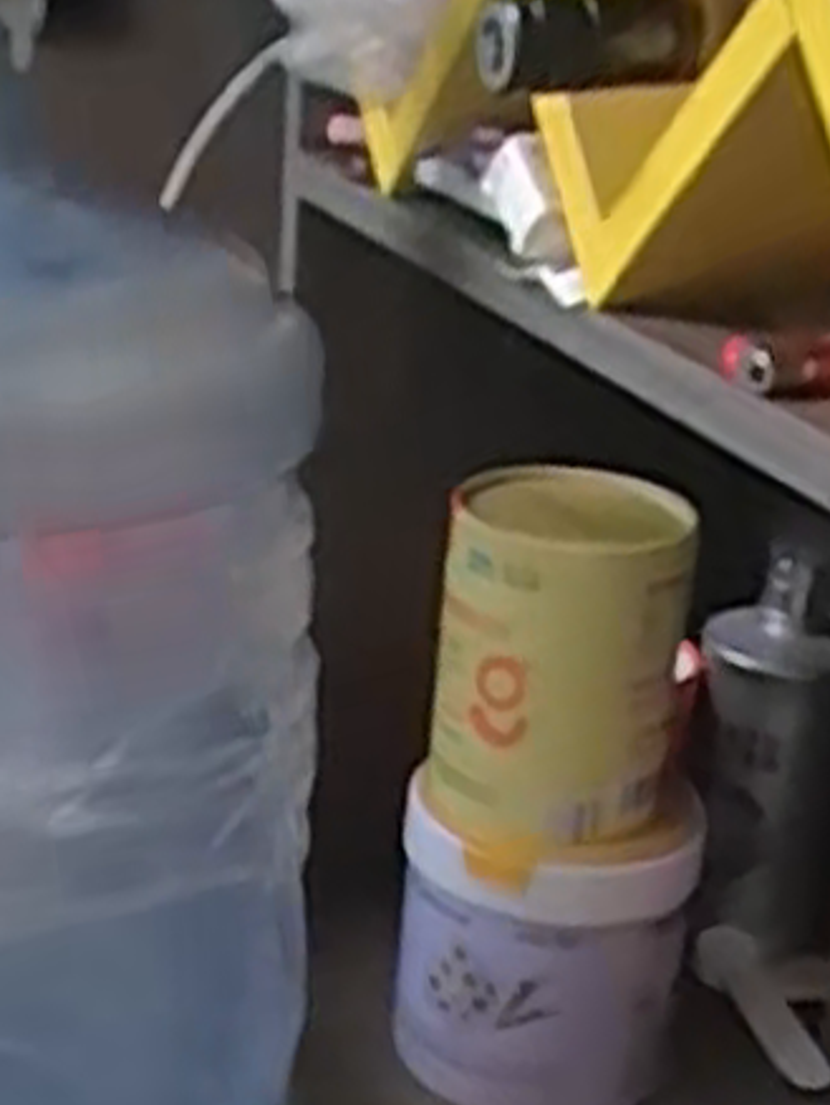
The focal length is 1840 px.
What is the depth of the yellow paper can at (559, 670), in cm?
78.1
